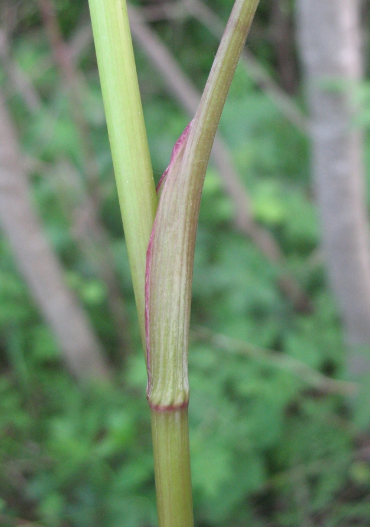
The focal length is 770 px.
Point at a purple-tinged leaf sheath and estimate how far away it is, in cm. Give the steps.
Pixel: (166, 304)
Edges: (166, 408), (190, 122)
Apparent span = √((190 - 166)² + (408 - 122)²) = 287 px
True span ≈ 4.3 cm
Depth = focal length × true span / apparent span = 770 × 4.3 / 287 = 11.5 cm
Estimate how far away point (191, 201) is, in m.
0.116
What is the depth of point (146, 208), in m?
0.117
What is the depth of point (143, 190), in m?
0.116
